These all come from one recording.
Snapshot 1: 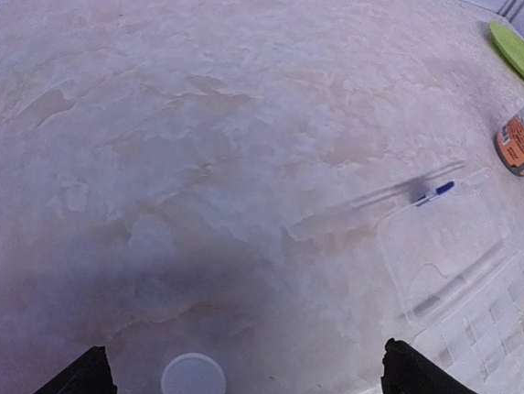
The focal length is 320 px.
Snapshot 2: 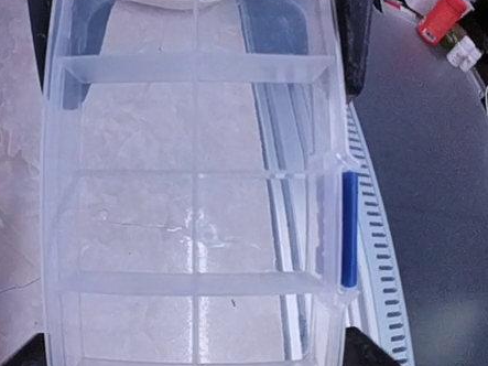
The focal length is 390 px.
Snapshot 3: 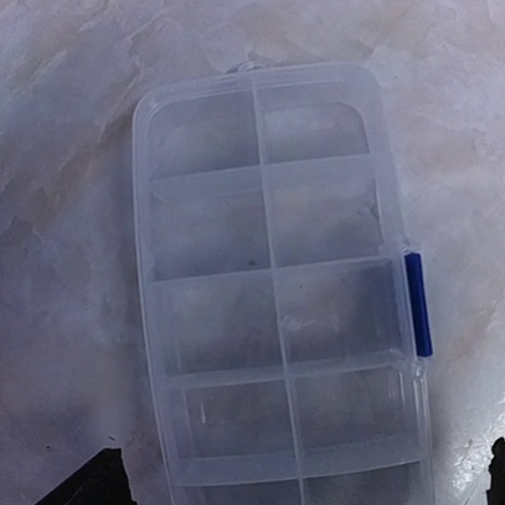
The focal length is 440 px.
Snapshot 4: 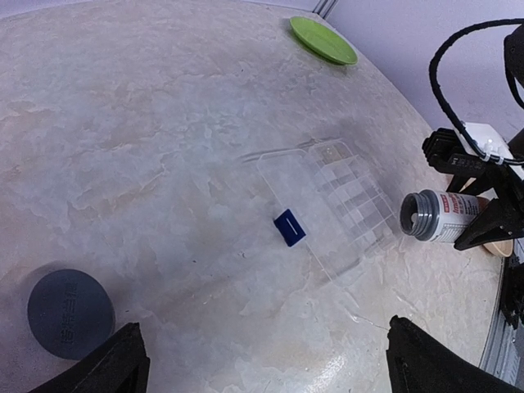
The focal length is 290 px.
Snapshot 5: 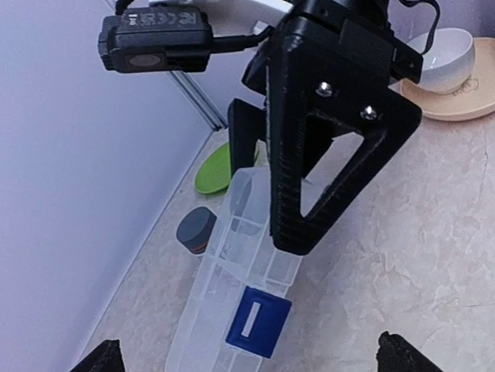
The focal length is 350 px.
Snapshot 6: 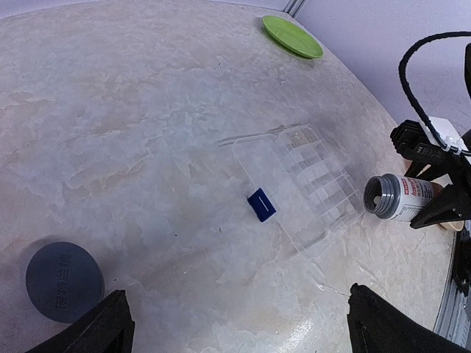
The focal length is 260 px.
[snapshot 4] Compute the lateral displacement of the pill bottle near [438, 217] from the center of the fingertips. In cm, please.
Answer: 16.1 right
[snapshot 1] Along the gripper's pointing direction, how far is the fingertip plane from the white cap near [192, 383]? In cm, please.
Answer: 2.1
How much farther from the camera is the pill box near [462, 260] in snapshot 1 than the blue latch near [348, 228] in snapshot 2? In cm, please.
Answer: 10.6
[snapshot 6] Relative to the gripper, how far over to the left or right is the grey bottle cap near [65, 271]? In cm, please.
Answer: 10.4 left
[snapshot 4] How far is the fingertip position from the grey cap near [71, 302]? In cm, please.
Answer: 11.0
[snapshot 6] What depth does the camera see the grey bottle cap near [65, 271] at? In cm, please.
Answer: 12.6
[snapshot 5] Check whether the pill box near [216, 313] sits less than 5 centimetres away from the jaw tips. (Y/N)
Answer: N
